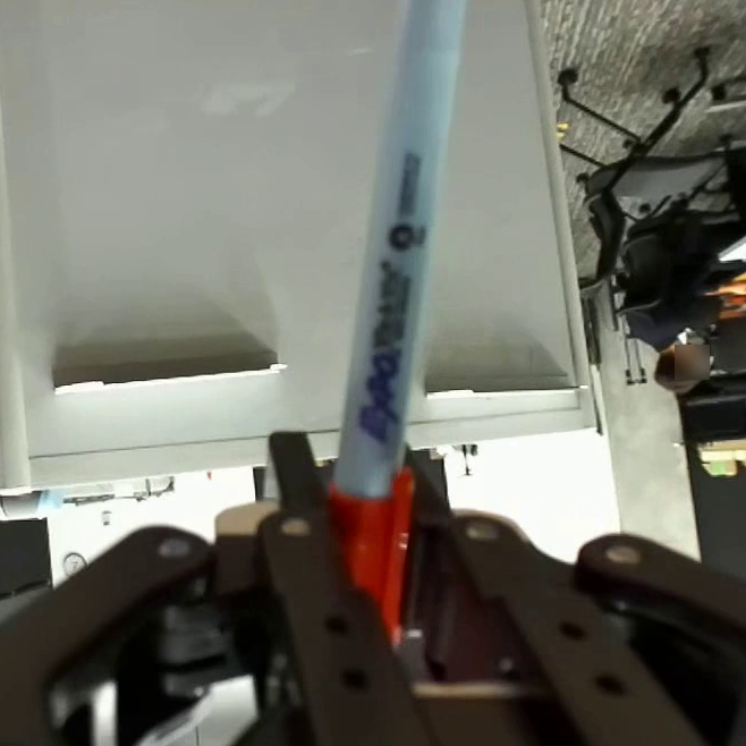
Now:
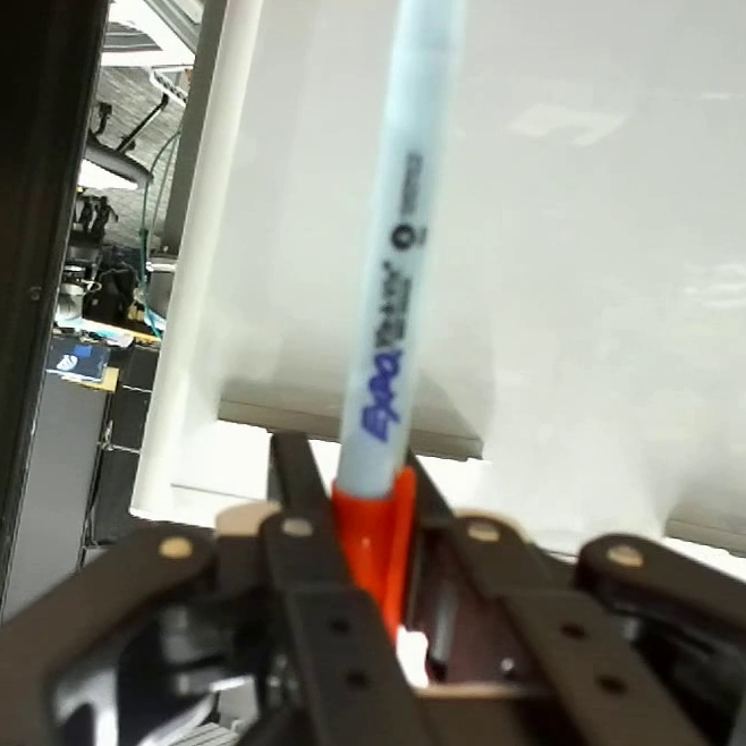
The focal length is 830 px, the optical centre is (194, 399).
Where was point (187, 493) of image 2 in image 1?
[44, 461]
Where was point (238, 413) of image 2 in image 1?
[70, 378]
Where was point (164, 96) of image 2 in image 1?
out of view
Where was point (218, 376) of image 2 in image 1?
[45, 351]
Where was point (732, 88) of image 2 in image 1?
[374, 41]
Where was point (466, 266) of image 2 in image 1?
[223, 212]
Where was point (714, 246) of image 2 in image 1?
hidden
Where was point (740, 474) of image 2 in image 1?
[460, 330]
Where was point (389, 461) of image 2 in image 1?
moved
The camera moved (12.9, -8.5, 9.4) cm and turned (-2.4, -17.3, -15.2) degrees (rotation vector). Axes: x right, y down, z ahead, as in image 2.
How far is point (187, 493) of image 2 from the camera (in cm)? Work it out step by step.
Match in image 1: (44, 461)
Lens distortion: small
With the camera's turn undone = (44, 461) rotated by (2.4, 17.3, 15.2) degrees = (288, 418)
Disparity in x = 288 − 187 = 101 px
Pixels from centre = 288 − 194 = 94 px
Depth = (focal length × move right − pixels from centre × move ahead) ÷ disparity = (830 × 12.9 − 94 × 9.4) ÷ 101 = (10707 − 883.6) ÷ 101 = 9823.4 ÷ 101 = 97.3 cm
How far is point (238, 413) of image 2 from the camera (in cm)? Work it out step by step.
Match in image 1: (70, 378)
Lens distortion: small
With the camera's turn undone = (70, 378) rotated by (2.4, 17.3, 15.2) degrees = (334, 345)
Disparity in x = 334 − 238 = 96 px
Pixels from centre = 334 − 194 = 140 px
Depth = (focal length × move right − pixels from centre × move ahead) ÷ disparity = (830 × 12.9 − 140 × 9.4) ÷ 96 = (10707 − 1316) ÷ 96 = 9391 ÷ 96 = 97.8 cm
